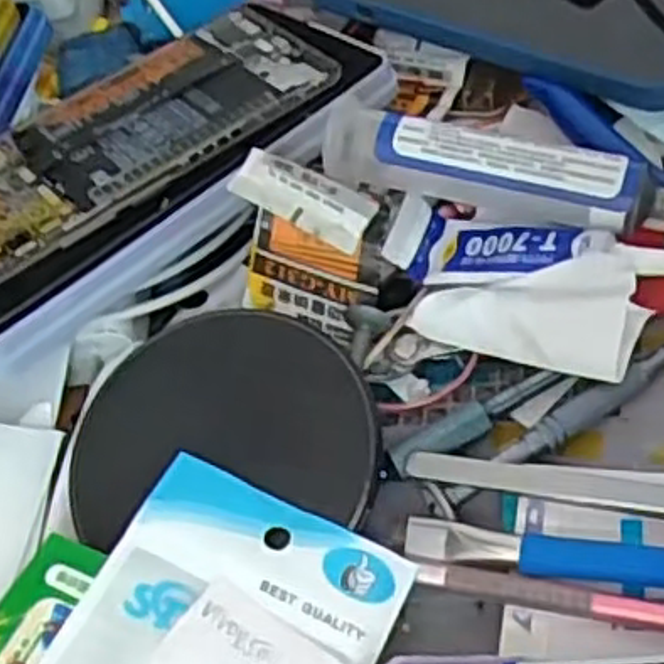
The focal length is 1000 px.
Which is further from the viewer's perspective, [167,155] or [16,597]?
[167,155]

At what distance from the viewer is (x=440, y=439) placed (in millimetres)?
316

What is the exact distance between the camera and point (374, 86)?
372mm

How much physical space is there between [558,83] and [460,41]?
4.4 cm

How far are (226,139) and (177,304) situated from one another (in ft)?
0.205

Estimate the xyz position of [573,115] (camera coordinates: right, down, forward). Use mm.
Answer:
(91, -82, 374)

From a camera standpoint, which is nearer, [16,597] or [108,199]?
[16,597]

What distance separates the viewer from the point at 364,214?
0.330 metres

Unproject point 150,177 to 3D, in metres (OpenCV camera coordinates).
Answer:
(-0.063, -0.054, 0.355)

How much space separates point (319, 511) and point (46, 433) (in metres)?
0.099

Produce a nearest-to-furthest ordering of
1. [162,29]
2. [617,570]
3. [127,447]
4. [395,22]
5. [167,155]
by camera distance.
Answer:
[617,570] < [127,447] < [167,155] < [395,22] < [162,29]

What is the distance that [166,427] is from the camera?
0.322 meters

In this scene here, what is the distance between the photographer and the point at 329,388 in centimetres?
31.5

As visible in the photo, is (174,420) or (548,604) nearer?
(548,604)

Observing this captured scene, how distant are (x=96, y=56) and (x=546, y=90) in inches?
9.20

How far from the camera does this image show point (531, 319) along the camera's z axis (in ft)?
1.047

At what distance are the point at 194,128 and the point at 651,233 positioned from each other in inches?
6.58

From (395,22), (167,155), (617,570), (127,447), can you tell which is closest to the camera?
(617,570)

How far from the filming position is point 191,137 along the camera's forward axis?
1.203 feet

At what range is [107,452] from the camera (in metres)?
0.323

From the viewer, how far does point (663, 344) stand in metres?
0.323

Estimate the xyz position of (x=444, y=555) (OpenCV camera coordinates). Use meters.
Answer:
(0.033, 0.065, 0.292)

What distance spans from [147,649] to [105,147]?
0.182 meters
